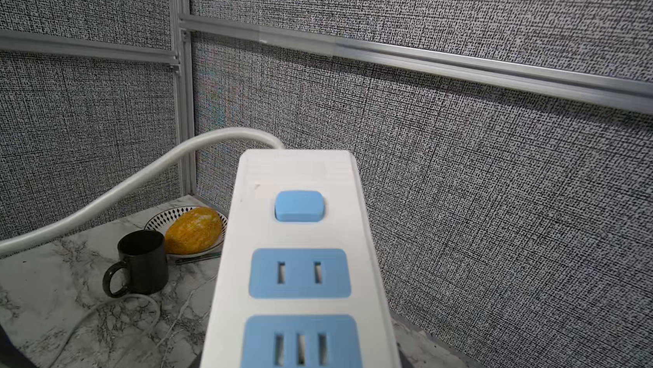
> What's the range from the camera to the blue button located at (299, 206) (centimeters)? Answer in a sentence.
The z-distance from the camera to the blue button located at (299, 206) is 11.0cm.
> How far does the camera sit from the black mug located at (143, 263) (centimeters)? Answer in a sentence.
The camera is separated from the black mug located at (143, 263) by 51.6cm.
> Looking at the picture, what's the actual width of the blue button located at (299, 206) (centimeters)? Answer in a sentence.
The real width of the blue button located at (299, 206) is roughly 1.3cm.
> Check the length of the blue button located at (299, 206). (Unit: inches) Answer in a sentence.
Lengthwise, the blue button located at (299, 206) comes in at around 0.8in.
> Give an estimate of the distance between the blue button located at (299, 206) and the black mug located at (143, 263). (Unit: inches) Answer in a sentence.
The distance separating the blue button located at (299, 206) and the black mug located at (143, 263) is roughly 20.5in.
